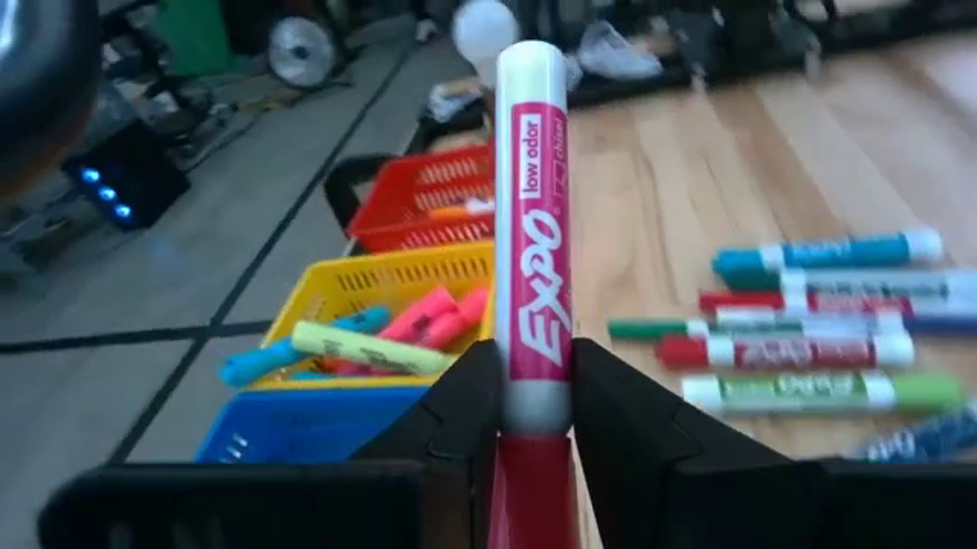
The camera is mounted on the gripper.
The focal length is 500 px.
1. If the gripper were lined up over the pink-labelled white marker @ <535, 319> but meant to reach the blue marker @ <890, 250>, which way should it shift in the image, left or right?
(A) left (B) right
(B)
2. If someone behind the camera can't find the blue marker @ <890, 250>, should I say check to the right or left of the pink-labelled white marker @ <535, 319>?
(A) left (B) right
(B)
